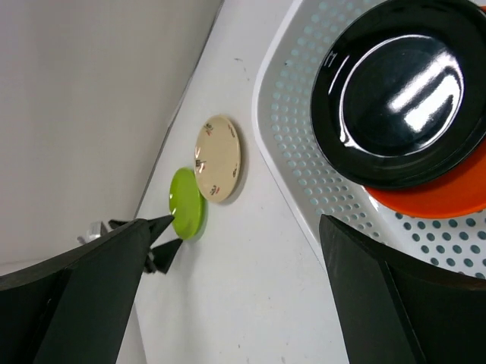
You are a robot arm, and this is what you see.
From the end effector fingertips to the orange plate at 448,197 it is sixteen centimetres.
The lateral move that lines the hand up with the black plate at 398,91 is thirteen centimetres to the right.
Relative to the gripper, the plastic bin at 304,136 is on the right.
